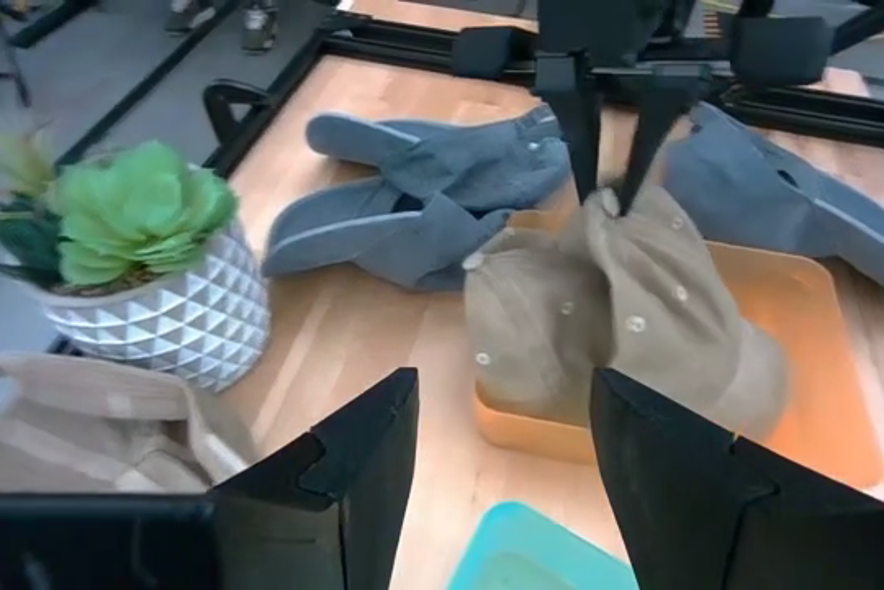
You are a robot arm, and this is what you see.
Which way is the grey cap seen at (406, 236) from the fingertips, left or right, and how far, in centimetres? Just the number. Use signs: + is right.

-5.3

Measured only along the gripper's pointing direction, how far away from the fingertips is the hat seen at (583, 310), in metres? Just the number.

0.222

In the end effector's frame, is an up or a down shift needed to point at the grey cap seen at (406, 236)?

down

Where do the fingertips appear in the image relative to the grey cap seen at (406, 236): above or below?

below

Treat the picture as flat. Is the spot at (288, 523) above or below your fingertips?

below

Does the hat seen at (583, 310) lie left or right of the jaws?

right

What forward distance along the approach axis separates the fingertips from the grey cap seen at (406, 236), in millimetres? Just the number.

309

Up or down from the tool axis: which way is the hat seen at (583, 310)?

down

